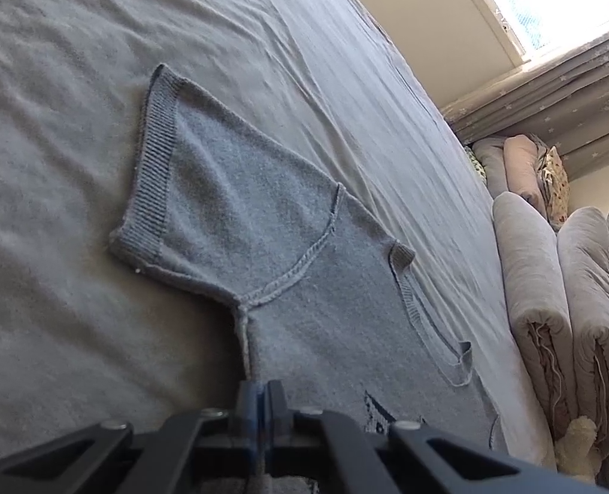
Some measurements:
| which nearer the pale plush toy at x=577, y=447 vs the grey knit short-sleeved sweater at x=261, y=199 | grey knit short-sleeved sweater |
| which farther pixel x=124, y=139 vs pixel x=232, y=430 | pixel x=124, y=139 |
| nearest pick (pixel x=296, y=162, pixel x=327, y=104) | pixel x=296, y=162 |
